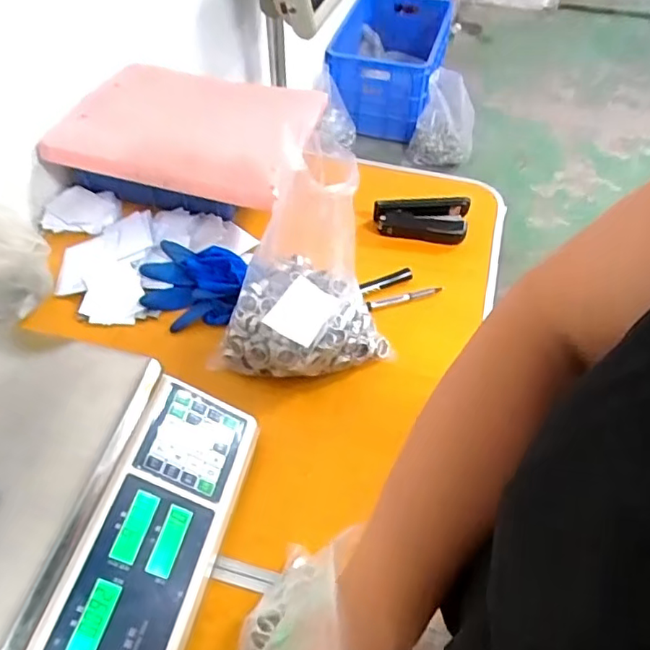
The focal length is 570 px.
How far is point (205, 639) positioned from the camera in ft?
1.579

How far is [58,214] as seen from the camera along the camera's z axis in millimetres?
737

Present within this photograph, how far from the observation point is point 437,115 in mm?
1757

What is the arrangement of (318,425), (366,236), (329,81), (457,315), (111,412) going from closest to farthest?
(111,412), (318,425), (457,315), (366,236), (329,81)

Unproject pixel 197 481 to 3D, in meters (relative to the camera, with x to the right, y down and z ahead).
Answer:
(-0.114, 0.140, 0.509)

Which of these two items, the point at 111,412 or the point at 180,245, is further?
the point at 180,245

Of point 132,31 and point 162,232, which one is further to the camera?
point 132,31

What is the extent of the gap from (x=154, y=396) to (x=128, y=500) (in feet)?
0.298

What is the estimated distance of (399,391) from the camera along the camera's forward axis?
627 millimetres

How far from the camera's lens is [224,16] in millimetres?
1077

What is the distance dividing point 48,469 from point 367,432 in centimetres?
31.1

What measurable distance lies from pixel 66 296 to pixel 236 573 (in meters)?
0.385

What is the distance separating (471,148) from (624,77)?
2.840ft

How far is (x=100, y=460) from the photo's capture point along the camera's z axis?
464mm

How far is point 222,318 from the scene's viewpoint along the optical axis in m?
0.670

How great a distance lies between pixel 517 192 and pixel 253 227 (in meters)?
1.216

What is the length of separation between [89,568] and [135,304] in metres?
0.322

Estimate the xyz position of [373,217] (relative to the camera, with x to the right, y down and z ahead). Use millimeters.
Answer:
(65, -147, 776)

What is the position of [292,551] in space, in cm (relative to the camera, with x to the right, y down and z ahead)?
(-2.9, 20.2, 51.0)

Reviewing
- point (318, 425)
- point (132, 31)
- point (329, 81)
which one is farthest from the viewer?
point (329, 81)

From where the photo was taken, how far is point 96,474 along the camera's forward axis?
0.460m

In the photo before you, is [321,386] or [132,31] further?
[132,31]

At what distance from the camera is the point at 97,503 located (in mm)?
454
